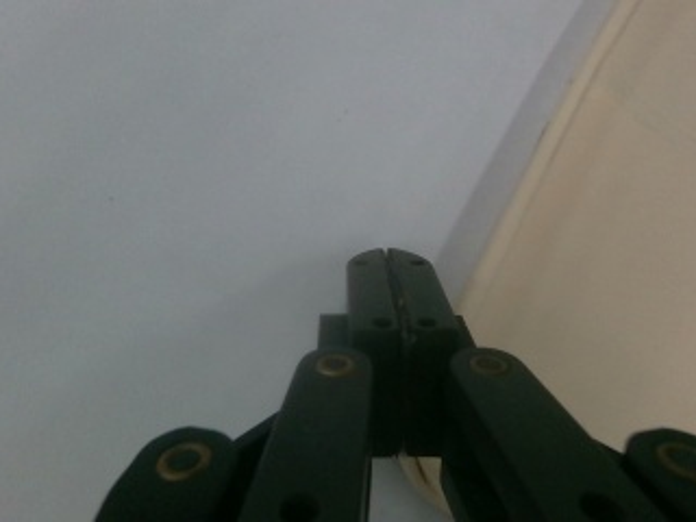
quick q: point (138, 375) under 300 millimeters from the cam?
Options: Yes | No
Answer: Yes
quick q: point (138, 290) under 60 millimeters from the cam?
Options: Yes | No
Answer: No
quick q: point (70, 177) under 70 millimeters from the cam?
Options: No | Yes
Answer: No
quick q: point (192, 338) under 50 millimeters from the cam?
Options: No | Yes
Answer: No
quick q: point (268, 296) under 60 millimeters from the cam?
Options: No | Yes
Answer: No
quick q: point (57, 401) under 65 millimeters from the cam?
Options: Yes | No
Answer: No
